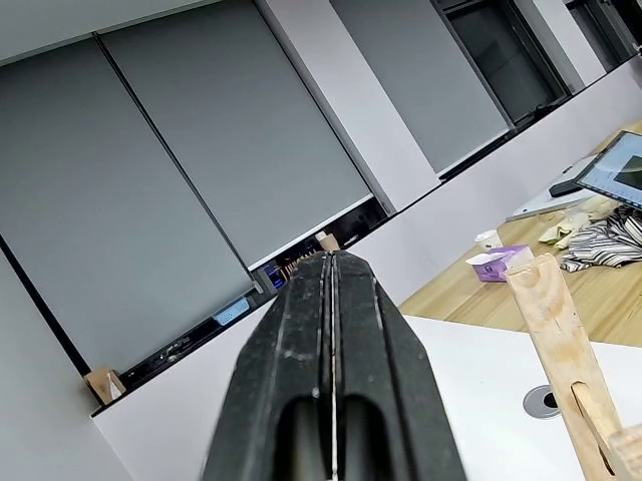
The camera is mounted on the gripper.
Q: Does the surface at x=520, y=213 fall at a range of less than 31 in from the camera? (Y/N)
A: N
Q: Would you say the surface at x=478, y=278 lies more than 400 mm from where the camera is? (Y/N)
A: Y
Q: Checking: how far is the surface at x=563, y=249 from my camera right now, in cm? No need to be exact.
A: 77 cm
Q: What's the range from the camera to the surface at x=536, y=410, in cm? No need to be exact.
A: 41 cm
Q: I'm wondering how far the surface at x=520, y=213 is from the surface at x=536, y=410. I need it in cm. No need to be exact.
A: 95 cm
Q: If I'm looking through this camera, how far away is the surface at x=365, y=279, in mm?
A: 75 mm
